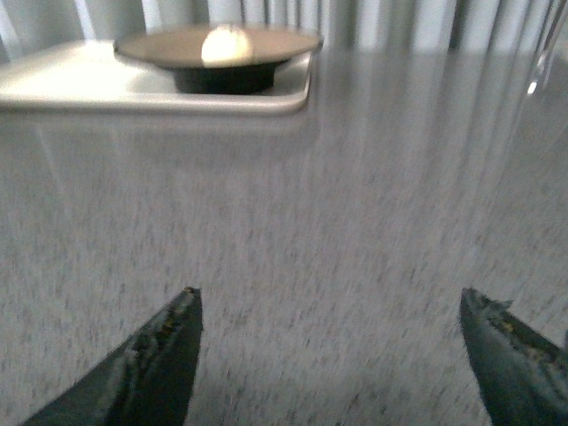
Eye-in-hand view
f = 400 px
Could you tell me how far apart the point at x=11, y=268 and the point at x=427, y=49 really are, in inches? Estimated: 26.1 inches.
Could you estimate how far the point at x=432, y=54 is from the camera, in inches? I'd estimate 25.2 inches.
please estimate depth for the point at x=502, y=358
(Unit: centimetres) It's 8.1 centimetres away.
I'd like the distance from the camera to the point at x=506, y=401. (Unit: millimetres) Somewhere near 80 millimetres.
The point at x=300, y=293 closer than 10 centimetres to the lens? nope
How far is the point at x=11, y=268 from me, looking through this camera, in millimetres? It's 205 millimetres away.
